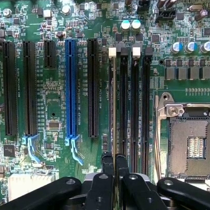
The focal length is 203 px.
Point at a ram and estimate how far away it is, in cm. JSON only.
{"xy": [112, 109], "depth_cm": 18.9}
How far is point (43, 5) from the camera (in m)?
0.192
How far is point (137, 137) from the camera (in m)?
0.189
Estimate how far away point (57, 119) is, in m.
0.198
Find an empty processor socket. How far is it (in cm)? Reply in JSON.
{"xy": [196, 145], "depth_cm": 18.6}
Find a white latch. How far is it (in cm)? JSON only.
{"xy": [111, 52], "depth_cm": 17.1}
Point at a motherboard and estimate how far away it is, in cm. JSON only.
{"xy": [60, 104], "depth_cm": 19.7}
